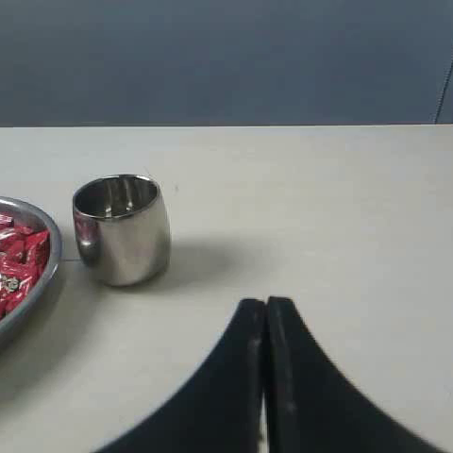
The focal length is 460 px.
I need to move sideways to line up with the cup, and the move is 10.5 centimeters to the left.
Along the gripper's pointing direction, the cup lies ahead of the fingertips by 21.6 centimeters.
